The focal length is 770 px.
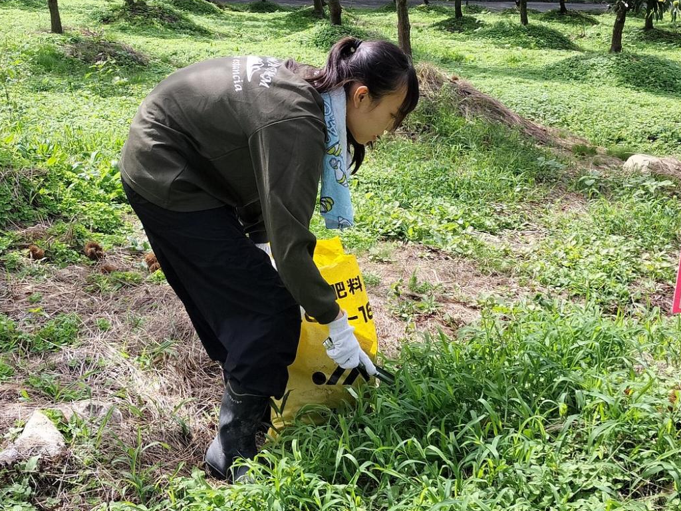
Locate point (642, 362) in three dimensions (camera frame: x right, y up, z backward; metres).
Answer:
(1.15, -0.41, -2.94)

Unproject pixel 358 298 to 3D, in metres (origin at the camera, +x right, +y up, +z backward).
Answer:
(0.07, -0.16, -2.79)

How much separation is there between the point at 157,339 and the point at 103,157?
2.30 m

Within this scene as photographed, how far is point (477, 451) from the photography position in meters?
2.41

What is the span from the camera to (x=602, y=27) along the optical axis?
19.8 meters

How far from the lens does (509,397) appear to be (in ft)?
8.74

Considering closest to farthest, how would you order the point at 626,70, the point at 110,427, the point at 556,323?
1. the point at 110,427
2. the point at 556,323
3. the point at 626,70

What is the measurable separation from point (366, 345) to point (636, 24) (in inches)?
779

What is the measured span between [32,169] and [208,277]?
2.70 m

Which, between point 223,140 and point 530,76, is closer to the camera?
point 223,140

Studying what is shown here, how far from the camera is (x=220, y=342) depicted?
273 cm

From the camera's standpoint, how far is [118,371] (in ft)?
10.1

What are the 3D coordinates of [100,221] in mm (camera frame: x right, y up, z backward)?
(-1392, 196, -4444)

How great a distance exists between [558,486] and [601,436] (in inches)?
9.8

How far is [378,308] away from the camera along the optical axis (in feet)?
12.4

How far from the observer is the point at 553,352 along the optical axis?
114 inches

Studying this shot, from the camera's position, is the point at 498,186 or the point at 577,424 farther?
the point at 498,186

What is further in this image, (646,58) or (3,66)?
(646,58)

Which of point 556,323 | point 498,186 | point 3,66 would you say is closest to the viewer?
point 556,323

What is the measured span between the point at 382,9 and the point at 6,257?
23.5 metres

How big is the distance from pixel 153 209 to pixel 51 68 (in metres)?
7.59

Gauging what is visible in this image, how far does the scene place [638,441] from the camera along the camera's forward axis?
2380 millimetres

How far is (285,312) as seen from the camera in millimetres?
2578
